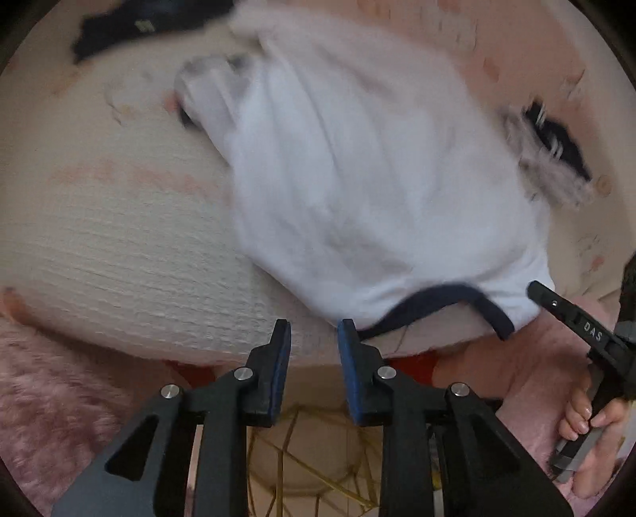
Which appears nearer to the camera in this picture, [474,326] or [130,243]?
[130,243]

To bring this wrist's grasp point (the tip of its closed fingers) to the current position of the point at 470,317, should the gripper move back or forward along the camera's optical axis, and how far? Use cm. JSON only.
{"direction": "forward", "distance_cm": 4.1}

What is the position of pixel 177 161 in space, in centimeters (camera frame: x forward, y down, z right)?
(12.7, -6.5, -8.9)

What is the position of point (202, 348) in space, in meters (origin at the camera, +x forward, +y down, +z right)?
(0.113, 0.044, -0.060)

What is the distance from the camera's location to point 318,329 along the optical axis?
135mm

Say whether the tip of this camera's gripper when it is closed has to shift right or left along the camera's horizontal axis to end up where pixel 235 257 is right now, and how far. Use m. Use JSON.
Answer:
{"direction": "left", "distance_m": 0.044}

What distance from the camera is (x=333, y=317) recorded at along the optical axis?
12.9 centimetres

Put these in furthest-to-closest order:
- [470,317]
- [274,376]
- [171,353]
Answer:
[470,317] → [171,353] → [274,376]

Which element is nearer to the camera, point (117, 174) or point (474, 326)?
point (117, 174)

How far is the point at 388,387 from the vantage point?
6.9 cm

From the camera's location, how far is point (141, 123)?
123 mm

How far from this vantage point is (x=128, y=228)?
11.1 cm

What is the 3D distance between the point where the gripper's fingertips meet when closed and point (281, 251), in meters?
0.046

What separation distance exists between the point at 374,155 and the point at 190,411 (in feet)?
0.556

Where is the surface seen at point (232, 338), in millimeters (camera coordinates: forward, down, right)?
(119, 39, -45)

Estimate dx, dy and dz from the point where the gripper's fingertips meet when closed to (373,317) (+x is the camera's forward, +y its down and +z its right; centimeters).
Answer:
(0.3, -0.5, 3.1)

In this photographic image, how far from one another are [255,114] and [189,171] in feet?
0.184

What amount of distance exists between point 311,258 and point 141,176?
12.1cm

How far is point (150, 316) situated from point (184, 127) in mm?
126

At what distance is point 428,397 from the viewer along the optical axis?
2.58 inches

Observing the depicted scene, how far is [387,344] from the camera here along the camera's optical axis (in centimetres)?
14.7

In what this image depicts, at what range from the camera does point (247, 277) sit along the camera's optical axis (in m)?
0.128

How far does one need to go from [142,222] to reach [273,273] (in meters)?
0.085

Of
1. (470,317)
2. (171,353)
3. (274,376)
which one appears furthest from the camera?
(470,317)

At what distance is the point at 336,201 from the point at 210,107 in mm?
112

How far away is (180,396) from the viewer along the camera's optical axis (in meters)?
0.060
